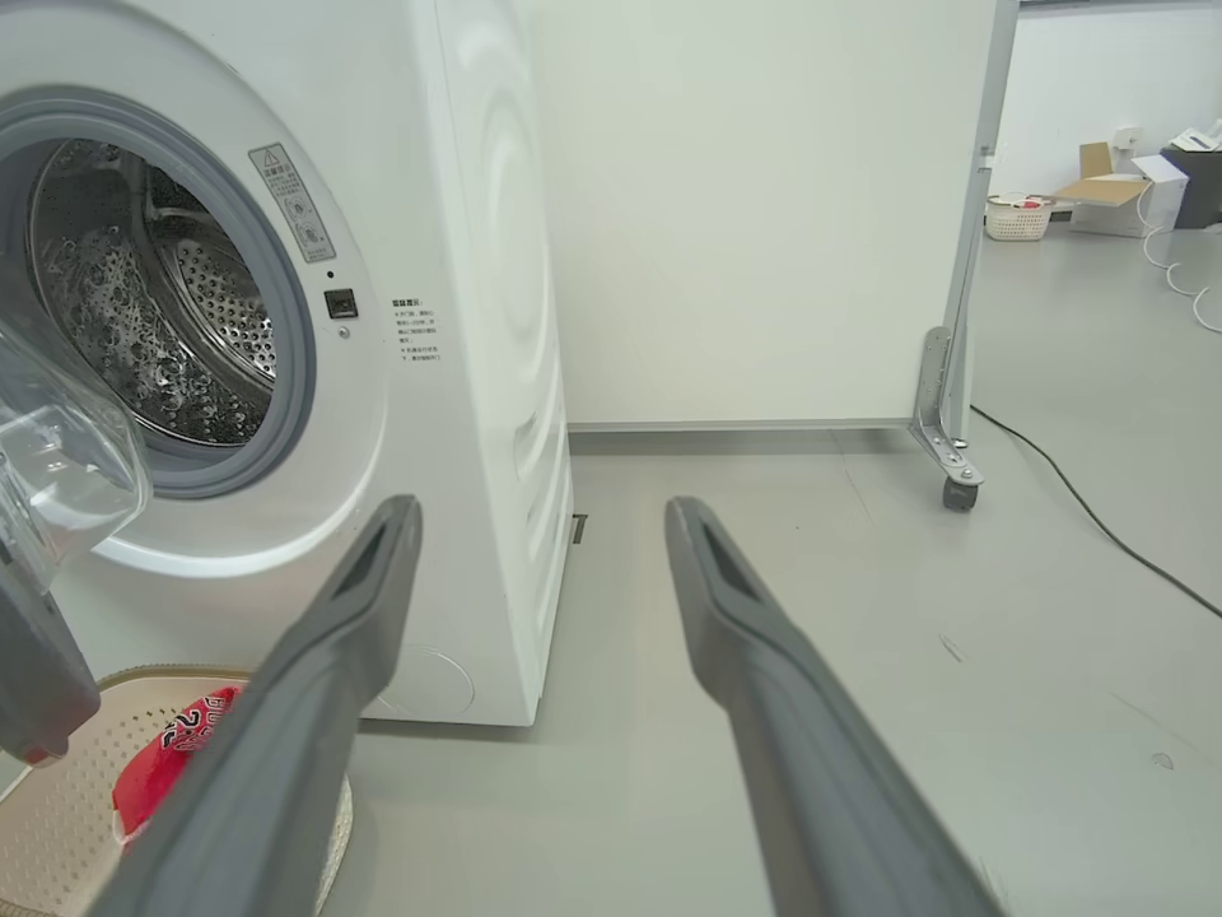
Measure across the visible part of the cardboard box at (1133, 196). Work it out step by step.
True size ≈ 37.1 cm
Endpoints: (1074, 182), (1179, 207)
Size in pixels = √((1179 − 1074)² + (207 − 182)²) = 108 px
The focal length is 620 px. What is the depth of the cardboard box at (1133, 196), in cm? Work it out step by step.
Distance = focal length × true size / size in pixels = 620 × 37.1 / 108 = 213.0 cm
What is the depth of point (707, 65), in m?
0.768
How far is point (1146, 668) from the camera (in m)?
0.620
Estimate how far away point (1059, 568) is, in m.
0.764
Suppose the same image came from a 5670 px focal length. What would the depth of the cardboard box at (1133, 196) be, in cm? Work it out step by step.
Distance = focal length × true size / size in pixels = 5670 × 37.1 / 108 = 1947.8 cm
